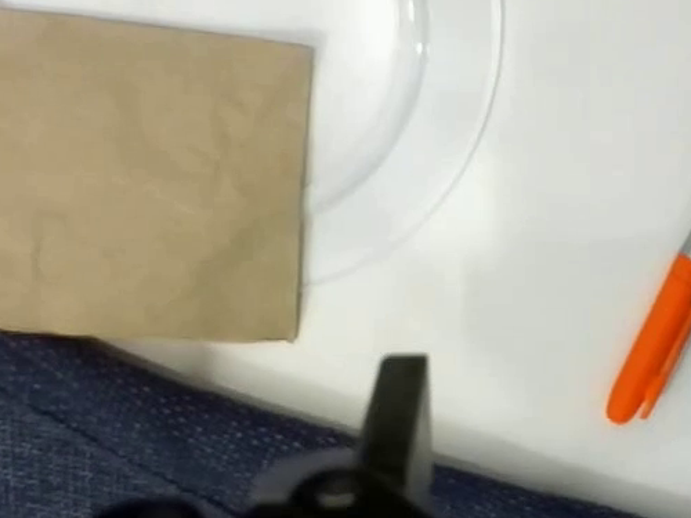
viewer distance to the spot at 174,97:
35.1cm
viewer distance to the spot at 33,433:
39.2cm
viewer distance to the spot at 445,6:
33.4cm
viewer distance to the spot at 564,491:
36.4cm
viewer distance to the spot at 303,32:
34.4cm
